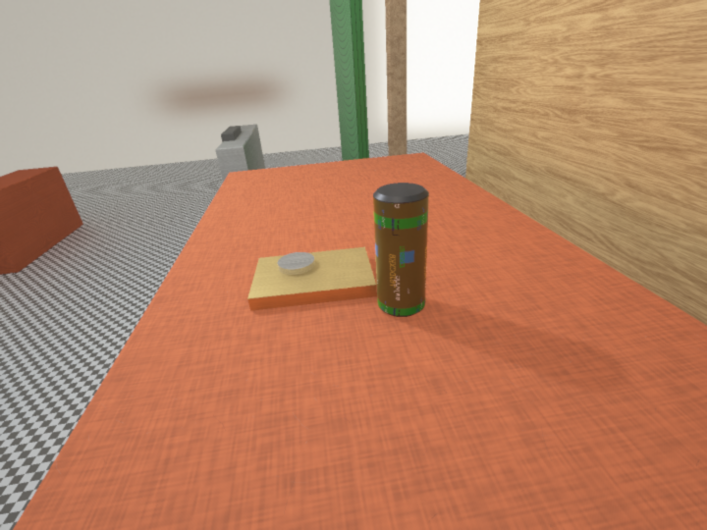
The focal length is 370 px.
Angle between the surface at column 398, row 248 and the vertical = 0°
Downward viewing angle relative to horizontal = 28°
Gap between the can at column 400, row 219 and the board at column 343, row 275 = 0.7cm
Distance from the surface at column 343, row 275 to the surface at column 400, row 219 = 13.5cm
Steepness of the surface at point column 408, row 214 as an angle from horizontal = 90°
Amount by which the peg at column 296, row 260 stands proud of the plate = 0.8cm
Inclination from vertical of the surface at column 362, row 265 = 90°
